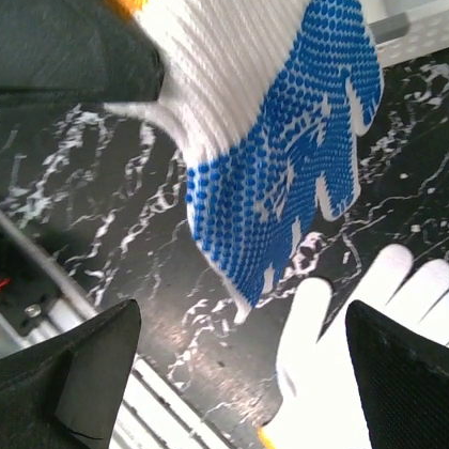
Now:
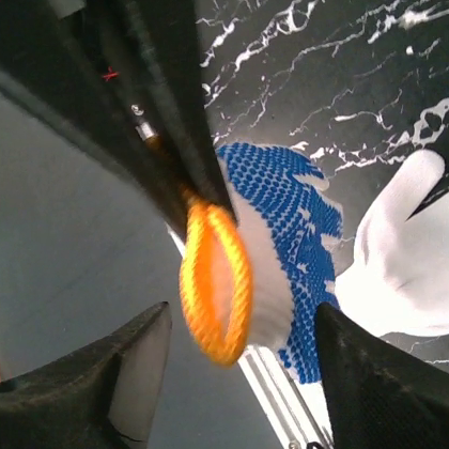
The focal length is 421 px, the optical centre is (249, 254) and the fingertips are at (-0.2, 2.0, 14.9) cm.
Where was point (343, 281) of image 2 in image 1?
[280, 421]
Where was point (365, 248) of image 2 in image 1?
[289, 381]
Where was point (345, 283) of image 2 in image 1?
[282, 422]
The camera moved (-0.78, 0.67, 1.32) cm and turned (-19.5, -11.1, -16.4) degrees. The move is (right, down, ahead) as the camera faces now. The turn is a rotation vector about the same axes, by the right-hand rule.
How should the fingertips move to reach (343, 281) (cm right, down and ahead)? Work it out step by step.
Same point in image 1: (280, 421)
Lens distortion: small, but the point shifts too little to triangulate reliably
Estimated depth ≈ 37.8 cm
Right of the camera = (x - centre x) * depth / focal length = (343 - 249) * 37.8 / 421 = 8.4 cm
Down from the camera = (y - centre y) * depth / focal length = (281 - 254) * 37.8 / 421 = 2.4 cm
Offset = (right, down, depth) - fingertips = (8.4, 2.4, 37.8) - (-0.2, 2.0, 14.9) = (8.6, 0.4, 22.9) cm
Between the fingers? no
